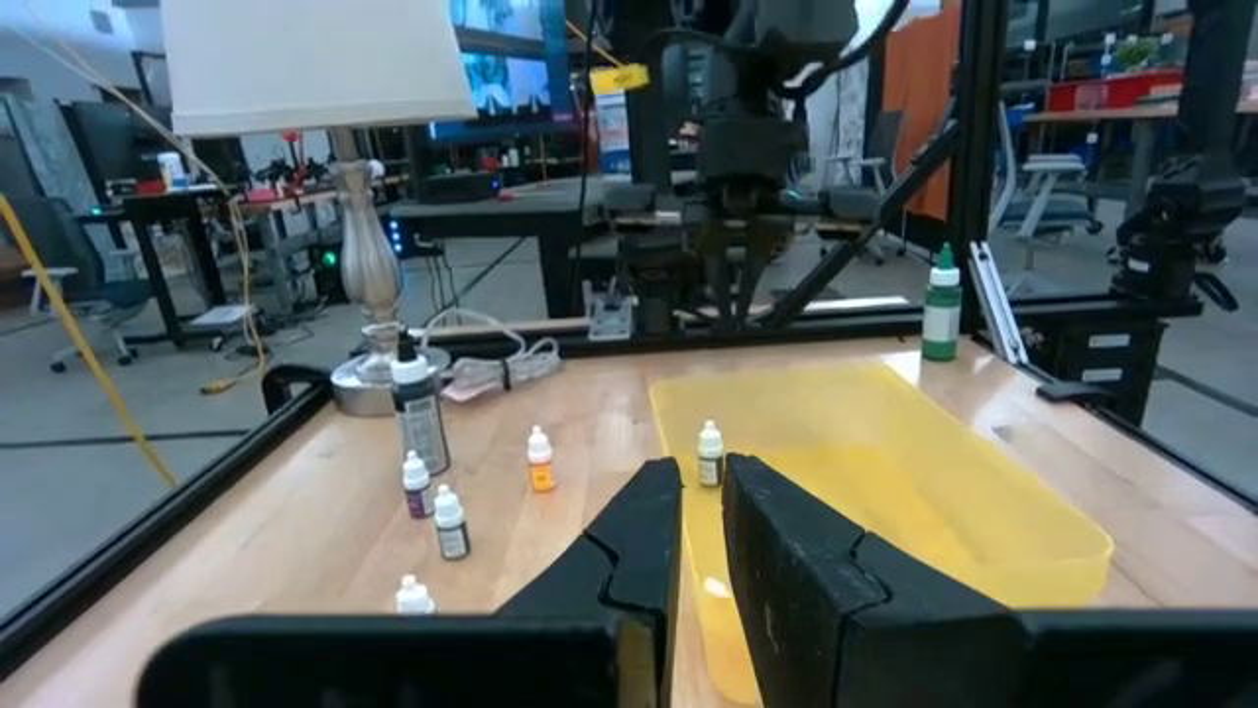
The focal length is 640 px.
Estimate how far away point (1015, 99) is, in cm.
368.3
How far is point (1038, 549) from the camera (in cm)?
32.5
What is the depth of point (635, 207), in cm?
43.1
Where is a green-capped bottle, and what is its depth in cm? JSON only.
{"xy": [940, 317], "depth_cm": 65.6}
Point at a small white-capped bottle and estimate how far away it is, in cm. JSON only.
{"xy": [710, 435], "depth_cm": 46.8}
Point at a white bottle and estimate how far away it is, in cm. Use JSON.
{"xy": [453, 528], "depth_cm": 40.2}
